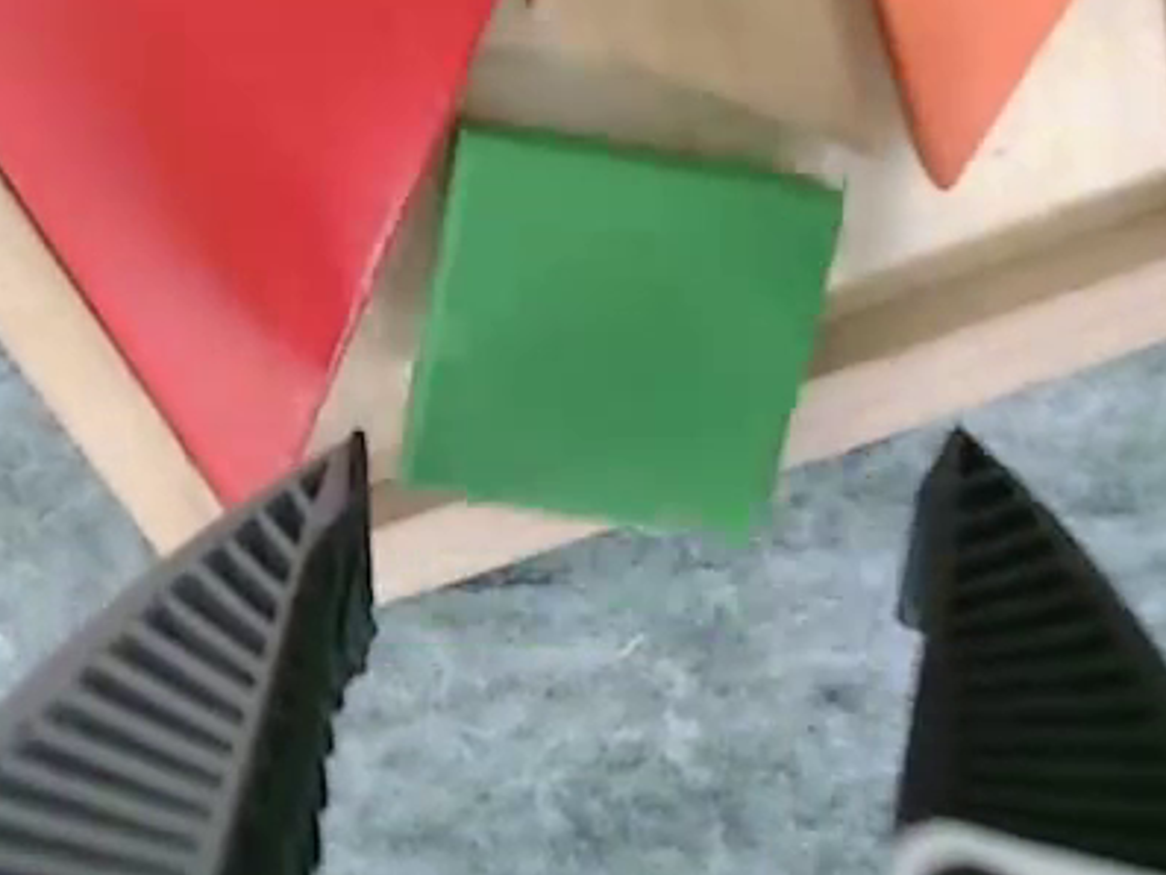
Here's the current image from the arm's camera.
If the gripper were directly over the red triangle but should be over the green square, which way should it shift to correct the error, right or left? Right.
If the robot collected items in top-down order as shown in the photo, which of the red triangle or the green square would be collected earlier? The red triangle.
Calling sorted(objects, key=lambda o: o.y) on pixel coordinates with y pointing down, which is first, the green square or the red triangle? The red triangle.
Reading the image from left to right, which do you come to first, the green square or the red triangle? The red triangle.
